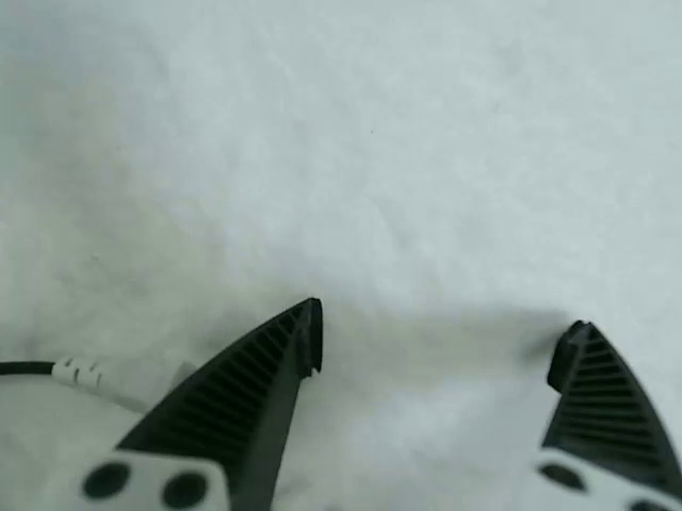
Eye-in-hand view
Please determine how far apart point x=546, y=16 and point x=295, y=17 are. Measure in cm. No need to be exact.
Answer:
6
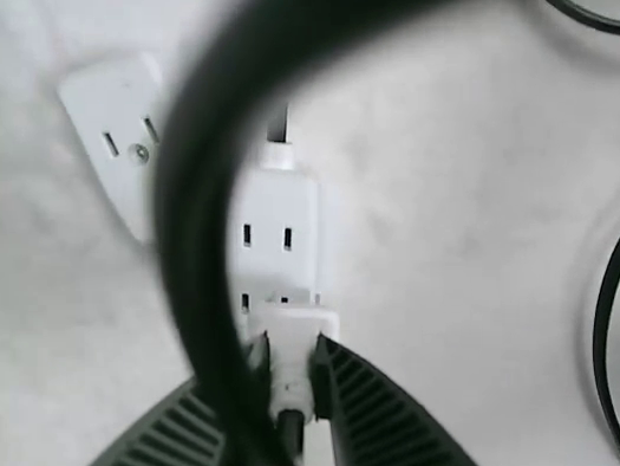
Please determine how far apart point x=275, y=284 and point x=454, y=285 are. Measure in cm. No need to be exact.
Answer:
7
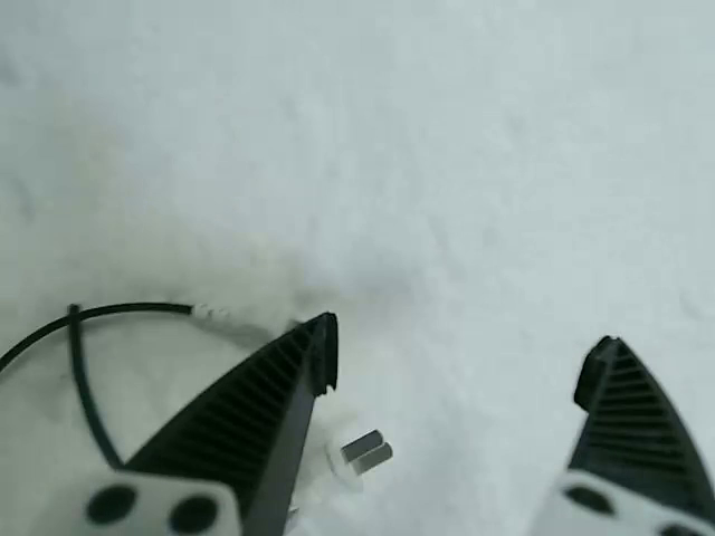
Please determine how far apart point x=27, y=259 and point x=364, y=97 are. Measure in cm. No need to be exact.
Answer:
15
